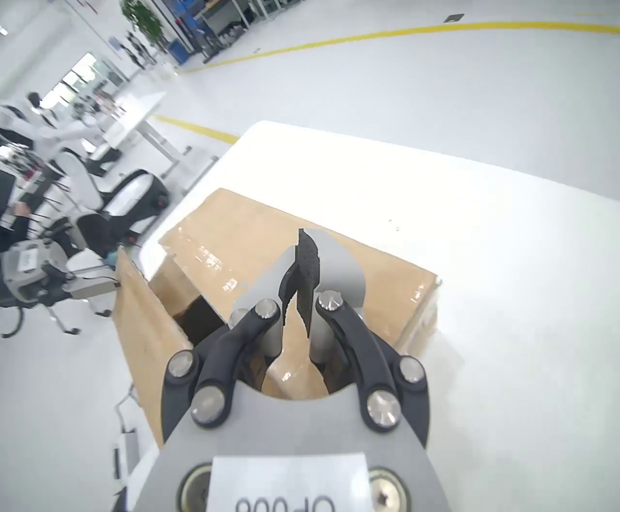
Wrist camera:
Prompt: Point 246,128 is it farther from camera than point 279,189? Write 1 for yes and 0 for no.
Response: 1

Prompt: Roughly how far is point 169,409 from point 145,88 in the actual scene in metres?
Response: 6.88 meters.

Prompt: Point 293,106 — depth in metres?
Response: 1.96 meters.

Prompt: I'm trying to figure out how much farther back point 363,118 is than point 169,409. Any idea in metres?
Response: 1.41 meters.

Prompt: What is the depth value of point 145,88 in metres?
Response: 4.88 meters.

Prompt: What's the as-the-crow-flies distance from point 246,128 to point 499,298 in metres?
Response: 2.37 meters.

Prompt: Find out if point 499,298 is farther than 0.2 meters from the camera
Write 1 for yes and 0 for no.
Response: 1

